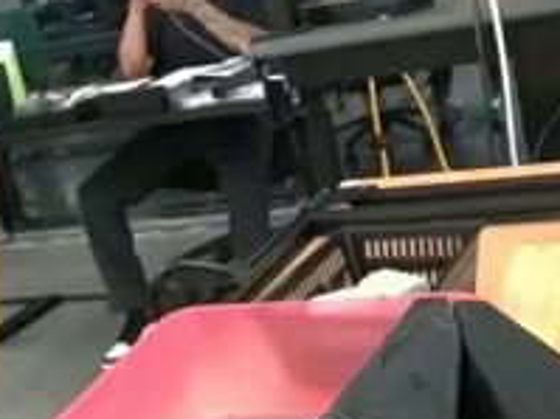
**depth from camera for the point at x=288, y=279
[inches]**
around 27.3 in

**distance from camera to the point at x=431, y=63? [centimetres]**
around 109.1 cm

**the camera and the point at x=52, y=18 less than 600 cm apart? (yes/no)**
yes

